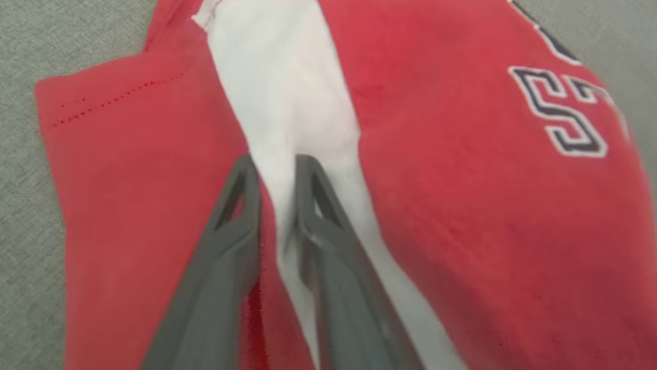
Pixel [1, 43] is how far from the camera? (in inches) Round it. About 5 in from the camera.
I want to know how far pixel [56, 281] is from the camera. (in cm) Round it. Maybe 11 cm.
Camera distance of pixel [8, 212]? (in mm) It's about 116 mm away.
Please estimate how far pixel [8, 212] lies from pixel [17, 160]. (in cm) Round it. I'd say 2 cm.
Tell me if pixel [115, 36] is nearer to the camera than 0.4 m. Yes
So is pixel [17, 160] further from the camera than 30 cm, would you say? No
